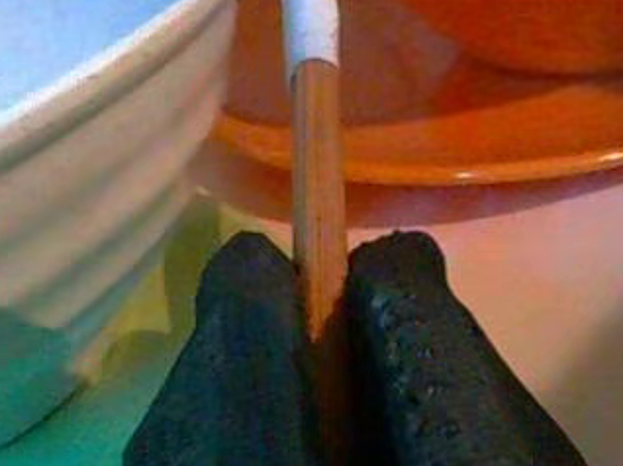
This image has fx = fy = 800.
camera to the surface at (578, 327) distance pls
0.140 m
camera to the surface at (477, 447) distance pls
0.062 m
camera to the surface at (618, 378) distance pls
0.129 m
